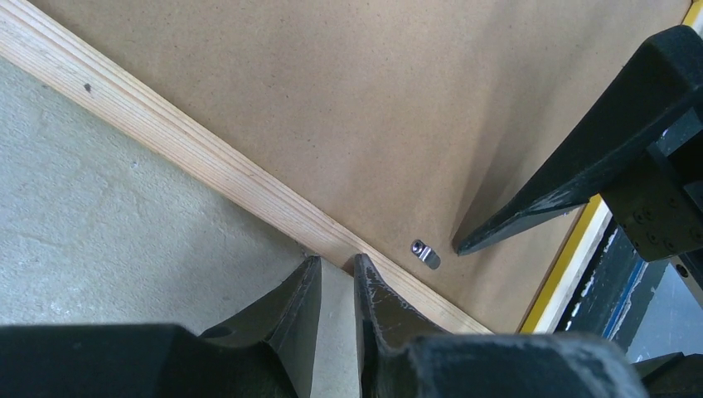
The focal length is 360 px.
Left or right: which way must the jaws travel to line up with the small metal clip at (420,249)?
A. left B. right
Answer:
B
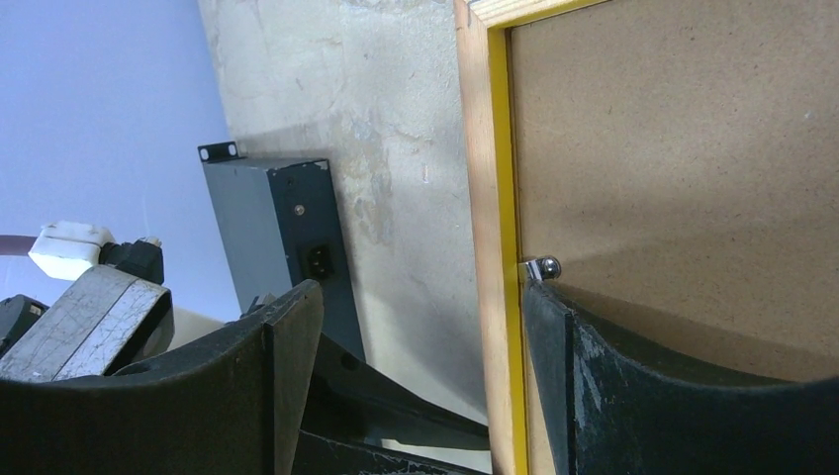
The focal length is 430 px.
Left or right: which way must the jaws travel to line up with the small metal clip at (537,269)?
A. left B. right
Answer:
B
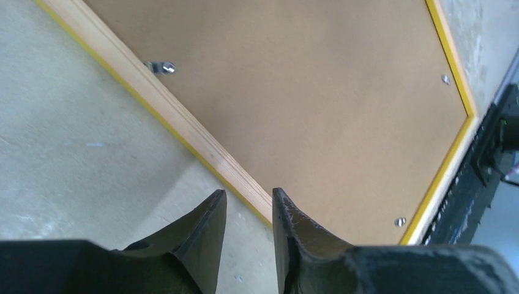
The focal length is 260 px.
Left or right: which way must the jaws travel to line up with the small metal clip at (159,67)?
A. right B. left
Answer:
B
